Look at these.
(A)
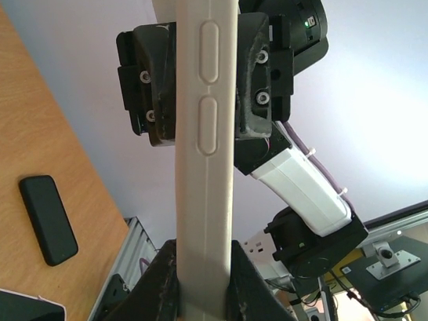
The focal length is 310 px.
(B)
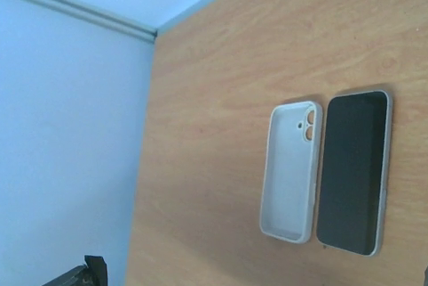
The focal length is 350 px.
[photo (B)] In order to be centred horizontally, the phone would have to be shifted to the left.
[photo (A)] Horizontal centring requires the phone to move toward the right.
